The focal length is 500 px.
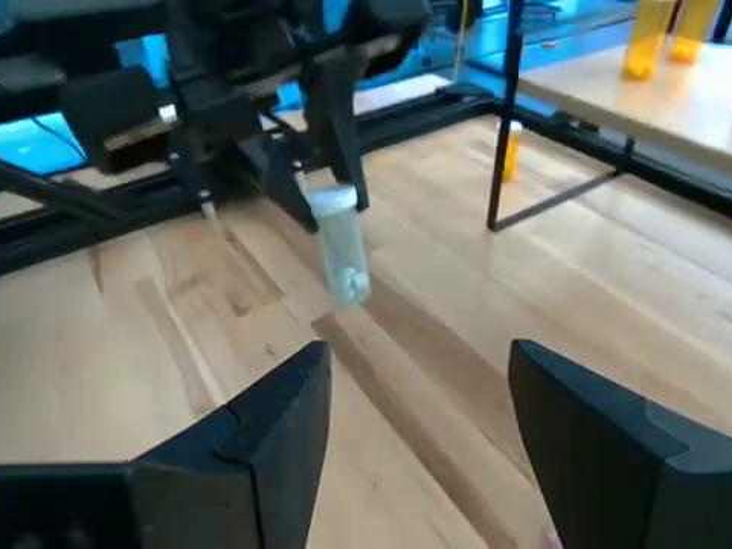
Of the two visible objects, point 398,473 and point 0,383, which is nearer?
point 398,473

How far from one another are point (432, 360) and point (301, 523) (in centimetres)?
28.7

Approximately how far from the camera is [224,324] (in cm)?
40.2

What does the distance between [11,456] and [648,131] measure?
45.5 cm

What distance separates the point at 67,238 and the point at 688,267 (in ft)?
1.89

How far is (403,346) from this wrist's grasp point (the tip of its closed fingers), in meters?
0.27

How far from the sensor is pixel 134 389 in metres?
0.35

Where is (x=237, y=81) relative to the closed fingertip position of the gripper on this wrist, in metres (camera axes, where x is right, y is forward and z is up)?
(-0.076, 0.130, 0.111)

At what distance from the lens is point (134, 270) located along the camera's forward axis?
46.3cm

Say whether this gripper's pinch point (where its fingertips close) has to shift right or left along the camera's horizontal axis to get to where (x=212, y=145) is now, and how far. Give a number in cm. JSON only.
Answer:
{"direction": "left", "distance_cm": 8.8}

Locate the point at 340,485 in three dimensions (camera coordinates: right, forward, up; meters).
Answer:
(-0.015, 0.291, -0.124)

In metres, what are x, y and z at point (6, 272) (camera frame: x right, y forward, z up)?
(-0.335, 0.468, 0.002)

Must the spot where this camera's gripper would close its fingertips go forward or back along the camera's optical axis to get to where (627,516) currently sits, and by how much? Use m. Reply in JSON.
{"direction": "back", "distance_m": 0.045}

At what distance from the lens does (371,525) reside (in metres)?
0.27

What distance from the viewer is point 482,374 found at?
1.144 ft

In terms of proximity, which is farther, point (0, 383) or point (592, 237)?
point (592, 237)

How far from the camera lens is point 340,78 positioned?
257 millimetres

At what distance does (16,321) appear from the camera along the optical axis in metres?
0.42

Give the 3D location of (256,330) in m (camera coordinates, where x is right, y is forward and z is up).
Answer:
(-0.086, 0.395, -0.044)

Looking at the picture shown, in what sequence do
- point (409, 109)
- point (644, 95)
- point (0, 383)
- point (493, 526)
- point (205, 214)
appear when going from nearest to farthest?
point (493, 526) → point (644, 95) → point (0, 383) → point (205, 214) → point (409, 109)

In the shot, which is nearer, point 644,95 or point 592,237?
point 644,95

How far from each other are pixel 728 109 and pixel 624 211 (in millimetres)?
186

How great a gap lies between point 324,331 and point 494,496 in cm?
17.4

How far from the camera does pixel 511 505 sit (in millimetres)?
275

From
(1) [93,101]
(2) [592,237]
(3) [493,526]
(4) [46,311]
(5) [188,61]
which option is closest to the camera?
(1) [93,101]

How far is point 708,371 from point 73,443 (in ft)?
1.42

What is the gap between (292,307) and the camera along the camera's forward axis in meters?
0.41
